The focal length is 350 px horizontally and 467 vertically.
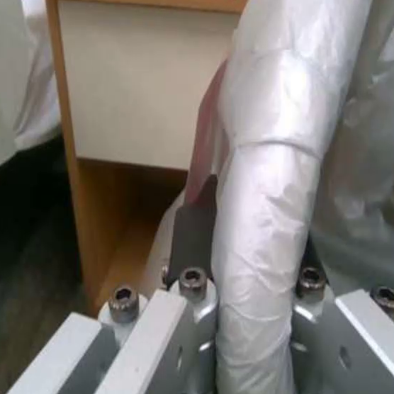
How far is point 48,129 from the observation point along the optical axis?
1.611 feet

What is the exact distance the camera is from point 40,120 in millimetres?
476

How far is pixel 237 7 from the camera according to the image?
1.078 feet

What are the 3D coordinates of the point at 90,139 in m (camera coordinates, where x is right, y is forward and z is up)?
(-0.131, 0.431, 0.054)

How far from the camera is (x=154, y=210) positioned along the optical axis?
72.0cm

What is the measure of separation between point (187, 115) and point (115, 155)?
0.103 m

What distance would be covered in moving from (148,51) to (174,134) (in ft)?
0.252

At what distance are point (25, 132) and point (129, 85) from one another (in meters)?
0.162

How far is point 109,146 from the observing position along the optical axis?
0.433 m

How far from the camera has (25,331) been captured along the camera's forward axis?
0.599 meters

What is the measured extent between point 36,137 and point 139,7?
0.219 m

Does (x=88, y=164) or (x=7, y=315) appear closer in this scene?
(x=88, y=164)

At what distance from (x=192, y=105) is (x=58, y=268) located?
43.9 cm

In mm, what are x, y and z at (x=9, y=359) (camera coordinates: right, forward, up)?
(-305, 566, -198)

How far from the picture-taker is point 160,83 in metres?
0.387

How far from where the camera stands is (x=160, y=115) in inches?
15.93

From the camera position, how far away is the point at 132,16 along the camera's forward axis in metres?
0.357

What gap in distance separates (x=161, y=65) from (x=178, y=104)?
37mm

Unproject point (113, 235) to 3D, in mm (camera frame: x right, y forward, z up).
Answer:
(-145, 607, -50)
